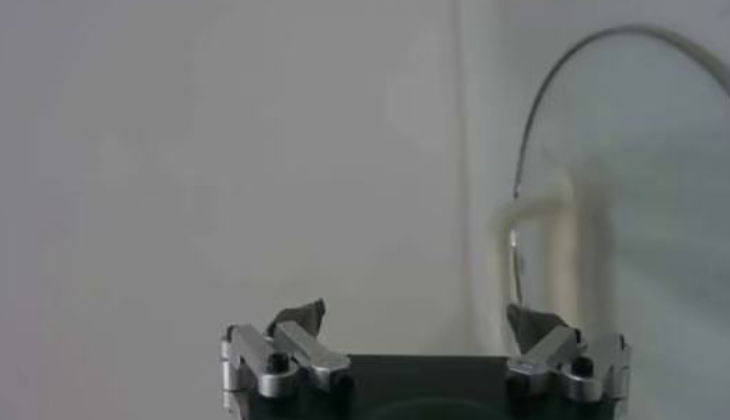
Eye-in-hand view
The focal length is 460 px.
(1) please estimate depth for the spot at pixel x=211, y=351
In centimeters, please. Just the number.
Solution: 66.3
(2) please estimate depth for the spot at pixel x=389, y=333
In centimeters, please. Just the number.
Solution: 64.6
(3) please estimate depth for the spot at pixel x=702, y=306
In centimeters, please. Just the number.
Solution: 18.4
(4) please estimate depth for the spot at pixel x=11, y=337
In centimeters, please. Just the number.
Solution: 65.0
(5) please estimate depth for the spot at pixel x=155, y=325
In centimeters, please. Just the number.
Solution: 66.0
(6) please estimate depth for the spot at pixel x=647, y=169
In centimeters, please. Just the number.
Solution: 21.1
